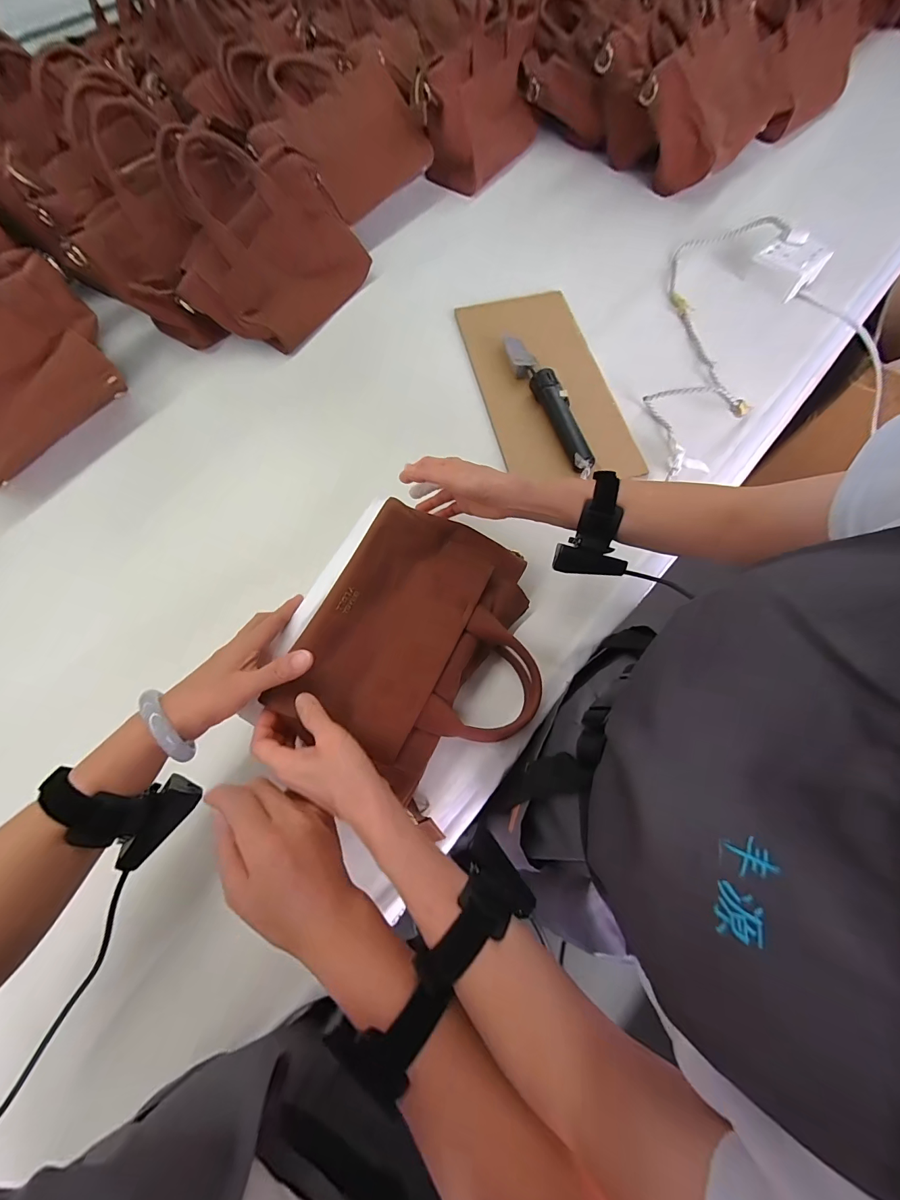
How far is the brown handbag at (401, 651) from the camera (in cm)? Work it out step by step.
Opposite edges: (519, 554), (380, 774)
Physical size ≈ 27.7 cm
Size in the image = √((519 - 380)² + (774 - 554)²) = 260 px
Focal length ≈ 410 px
Depth = focal length × physical size / size in the image = 410 × 27.7 / 260 = 43.7 cm
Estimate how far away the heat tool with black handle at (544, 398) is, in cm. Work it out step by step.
Opposite edges: (507, 336), (592, 475)
Physical size ≈ 23.7 cm
Size in the image = √((592 - 507)² + (475 - 336)²) = 163 px
Depth = focal length × physical size / size in the image = 410 × 23.7 / 163 = 59.6 cm
